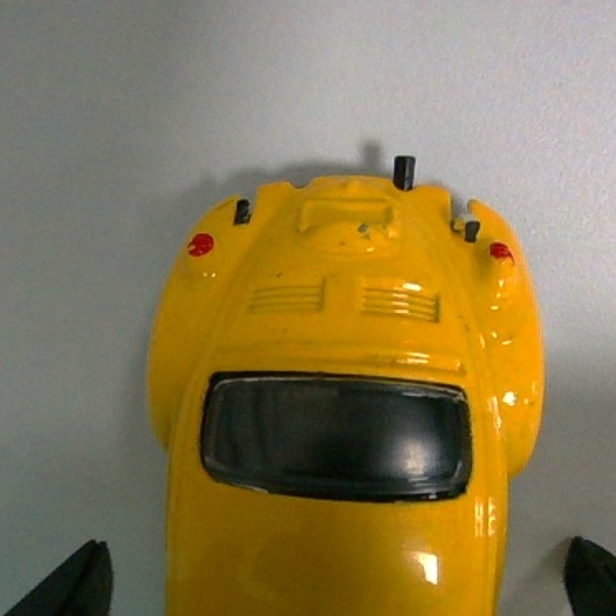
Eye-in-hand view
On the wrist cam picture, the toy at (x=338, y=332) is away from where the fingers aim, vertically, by 41 mm up.
